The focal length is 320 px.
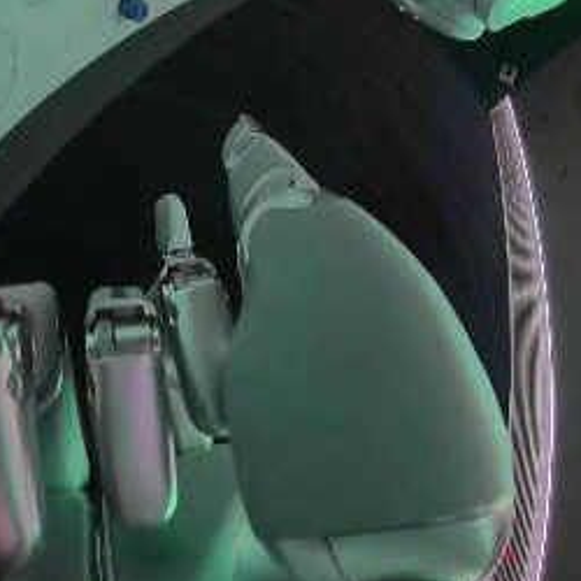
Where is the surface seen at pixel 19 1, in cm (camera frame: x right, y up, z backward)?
(-15.7, 13.5, -10.7)

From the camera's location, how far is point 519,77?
2.004 meters

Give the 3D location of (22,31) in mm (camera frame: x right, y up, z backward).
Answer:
(-169, 130, -123)

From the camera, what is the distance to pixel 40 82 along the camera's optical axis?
0.171 metres

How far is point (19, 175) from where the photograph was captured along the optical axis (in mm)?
227

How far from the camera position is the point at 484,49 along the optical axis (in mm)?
2069

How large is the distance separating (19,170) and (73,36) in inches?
5.00

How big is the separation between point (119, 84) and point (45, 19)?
190 millimetres

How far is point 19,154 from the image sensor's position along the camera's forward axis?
0.692 ft

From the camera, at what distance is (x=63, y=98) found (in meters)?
0.229

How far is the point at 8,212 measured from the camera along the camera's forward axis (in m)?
0.232

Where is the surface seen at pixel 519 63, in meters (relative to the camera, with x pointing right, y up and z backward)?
(1.950, 1.442, -1.943)

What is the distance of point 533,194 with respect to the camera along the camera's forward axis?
1.655 m

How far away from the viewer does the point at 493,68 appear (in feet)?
6.923
